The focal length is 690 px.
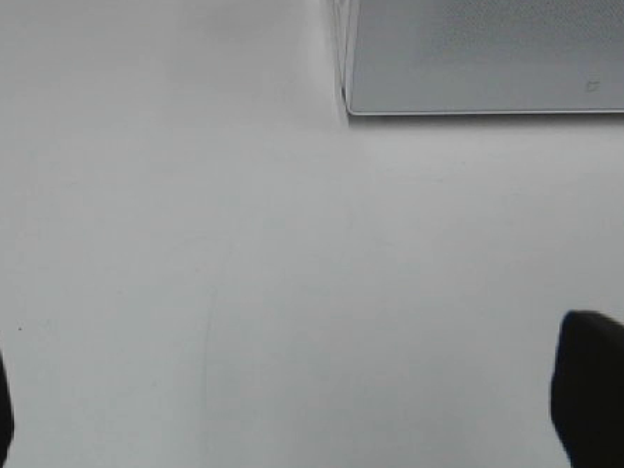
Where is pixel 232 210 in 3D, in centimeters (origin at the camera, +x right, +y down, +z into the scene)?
(-5.5, -1.7, 48.1)

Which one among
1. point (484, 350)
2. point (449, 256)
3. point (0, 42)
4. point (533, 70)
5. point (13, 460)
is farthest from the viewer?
point (0, 42)

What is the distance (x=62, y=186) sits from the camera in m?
0.495

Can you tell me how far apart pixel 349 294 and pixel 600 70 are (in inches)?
9.80

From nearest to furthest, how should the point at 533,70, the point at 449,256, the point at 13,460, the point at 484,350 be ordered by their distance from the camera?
1. the point at 13,460
2. the point at 484,350
3. the point at 449,256
4. the point at 533,70

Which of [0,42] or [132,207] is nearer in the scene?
[132,207]

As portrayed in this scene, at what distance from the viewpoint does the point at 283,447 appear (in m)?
0.370

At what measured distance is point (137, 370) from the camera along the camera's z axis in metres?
0.399

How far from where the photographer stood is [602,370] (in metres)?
0.108

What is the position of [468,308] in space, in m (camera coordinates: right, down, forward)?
(0.096, 0.046, 0.430)

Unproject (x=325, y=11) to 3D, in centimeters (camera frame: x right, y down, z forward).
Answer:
(1.2, -20.5, 64.2)

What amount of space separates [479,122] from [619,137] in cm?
10.1

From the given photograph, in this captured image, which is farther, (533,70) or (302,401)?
(533,70)

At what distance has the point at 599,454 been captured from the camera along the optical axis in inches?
4.37

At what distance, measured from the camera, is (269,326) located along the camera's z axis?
41.9cm

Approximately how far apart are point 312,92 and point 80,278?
24.2 centimetres

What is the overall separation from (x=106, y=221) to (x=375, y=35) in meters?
0.224

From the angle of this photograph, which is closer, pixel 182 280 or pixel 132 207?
pixel 182 280

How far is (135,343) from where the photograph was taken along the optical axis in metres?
0.411

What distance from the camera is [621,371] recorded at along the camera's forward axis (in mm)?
103

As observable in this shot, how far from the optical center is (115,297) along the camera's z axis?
432 mm

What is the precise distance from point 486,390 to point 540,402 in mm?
29
